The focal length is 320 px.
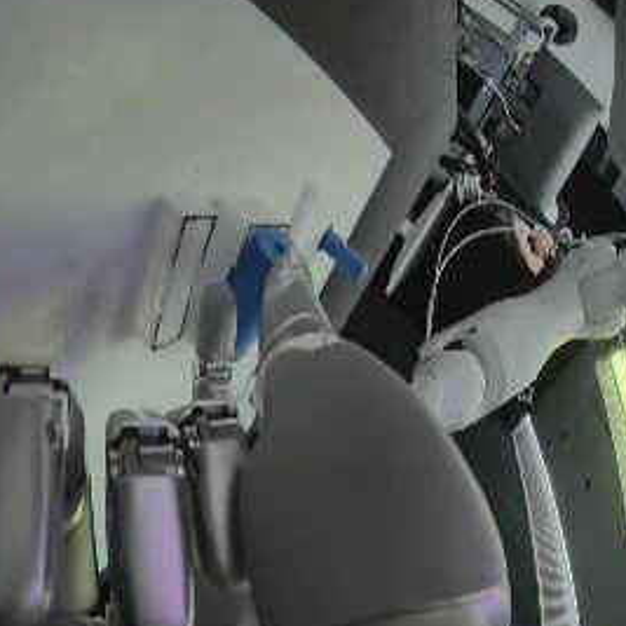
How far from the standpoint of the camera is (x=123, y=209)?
0.095 m

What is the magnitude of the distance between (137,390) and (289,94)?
5.72 inches

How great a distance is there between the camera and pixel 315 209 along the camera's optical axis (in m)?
0.236

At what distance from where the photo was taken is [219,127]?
4.57 inches

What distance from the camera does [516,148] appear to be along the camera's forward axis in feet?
4.078

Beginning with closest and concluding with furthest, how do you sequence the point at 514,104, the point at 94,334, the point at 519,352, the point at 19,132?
the point at 19,132, the point at 94,334, the point at 519,352, the point at 514,104

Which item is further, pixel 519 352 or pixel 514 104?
pixel 514 104

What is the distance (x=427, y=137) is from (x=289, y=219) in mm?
354

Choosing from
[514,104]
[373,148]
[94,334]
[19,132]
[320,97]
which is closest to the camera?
[19,132]

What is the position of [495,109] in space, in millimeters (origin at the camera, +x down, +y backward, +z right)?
(-760, -1245, 838)

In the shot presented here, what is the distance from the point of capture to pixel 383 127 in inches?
10.70

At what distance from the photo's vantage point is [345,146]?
22.6 centimetres

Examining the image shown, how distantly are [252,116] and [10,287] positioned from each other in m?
0.107

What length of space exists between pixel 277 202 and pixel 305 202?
3.6 centimetres

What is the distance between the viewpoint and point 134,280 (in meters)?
0.116

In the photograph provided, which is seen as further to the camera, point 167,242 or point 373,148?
point 373,148

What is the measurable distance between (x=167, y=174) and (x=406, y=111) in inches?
11.04

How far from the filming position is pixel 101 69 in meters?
0.065

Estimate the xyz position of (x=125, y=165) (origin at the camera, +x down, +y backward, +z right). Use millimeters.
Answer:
(-41, -88, -58)

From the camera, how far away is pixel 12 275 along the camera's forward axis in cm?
6.6

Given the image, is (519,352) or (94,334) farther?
(519,352)

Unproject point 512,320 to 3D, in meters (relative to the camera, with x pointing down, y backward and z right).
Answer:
(-0.001, -0.407, 0.283)

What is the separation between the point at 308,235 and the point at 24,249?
19.7cm
